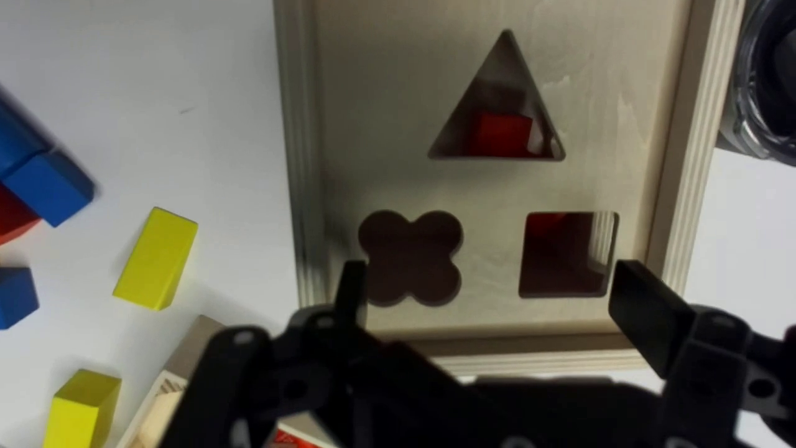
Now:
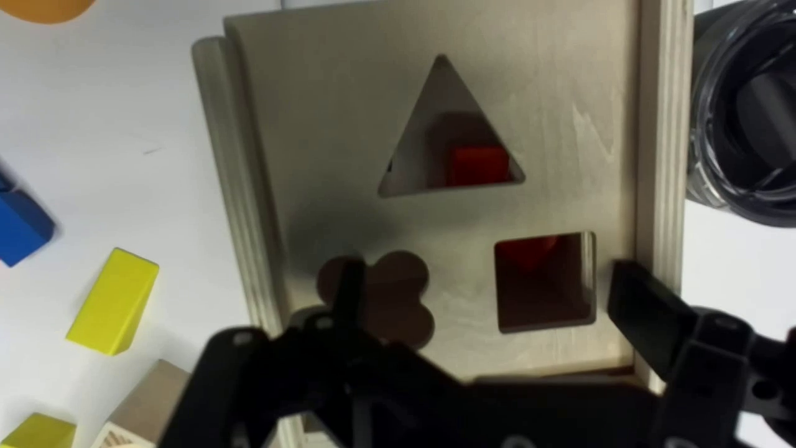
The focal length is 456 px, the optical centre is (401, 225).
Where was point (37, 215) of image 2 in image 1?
[77, 176]
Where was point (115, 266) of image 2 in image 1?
[156, 225]
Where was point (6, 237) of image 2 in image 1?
[49, 198]
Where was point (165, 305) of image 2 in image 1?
[205, 262]
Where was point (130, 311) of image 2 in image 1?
[173, 268]
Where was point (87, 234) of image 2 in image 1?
[127, 193]
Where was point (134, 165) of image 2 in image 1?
[171, 124]
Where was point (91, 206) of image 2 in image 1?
[129, 165]
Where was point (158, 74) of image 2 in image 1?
[193, 30]
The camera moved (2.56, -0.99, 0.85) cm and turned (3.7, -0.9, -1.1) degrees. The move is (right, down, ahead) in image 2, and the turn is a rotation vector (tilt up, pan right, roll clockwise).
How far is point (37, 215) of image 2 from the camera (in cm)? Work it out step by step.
Match in image 1: (77, 176)
Lens distortion: small
Without the rotation = (77, 176) rotated by (-3.7, 0.9, 1.1) degrees = (90, 200)
Shift in x = 90 - 37 = 53 px
Pixels from centre = 90 - 401 = -311 px
Depth = (focal length * move right - pixels from centre * move ahead) / shift = (456 * 2.56 - (-311) * 0.85) / 53 = (1167.36 - (-264.35)) / 53 = 1431.71 / 53 = 27.0 cm
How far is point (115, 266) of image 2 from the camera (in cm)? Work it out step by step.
Match in image 1: (156, 225)
Lens distortion: small
Without the rotation = (156, 225) rotated by (-3.7, 0.9, 1.1) degrees = (165, 250)
Shift in x = 165 - 115 = 50 px
Pixels from centre = 165 - 401 = -236 px
Depth = (focal length * move right - pixels from centre * move ahead) / shift = (456 * 2.56 - (-236) * 0.85) / 50 = (1167.36 - (-200.6)) / 50 = 1367.96 / 50 = 27.4 cm
